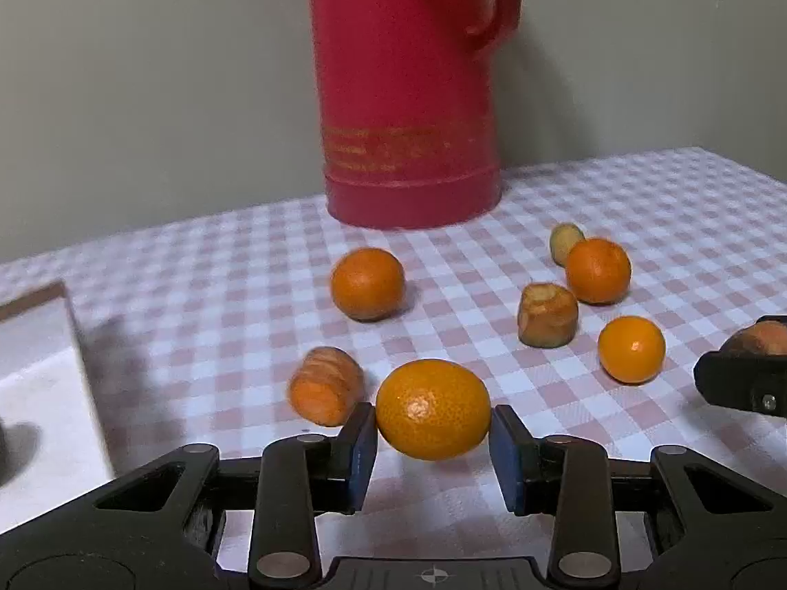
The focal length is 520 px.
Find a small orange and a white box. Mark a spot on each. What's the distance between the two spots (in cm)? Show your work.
Small orange: pixel (433, 408), depth ≈ 14.1 cm
White box: pixel (16, 359), depth ≈ 23.2 cm
Gap in the image plane ≈ 25.3 cm
Depth gap = 23.2 − 14.1 = 9.1 cm
Straight-line distance = √(gap in the image plane² + depth gap²) = √(25.3² + 9.1²) = 26.9 cm
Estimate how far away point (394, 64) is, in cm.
33.5
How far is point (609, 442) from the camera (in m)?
0.196
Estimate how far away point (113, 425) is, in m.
0.209
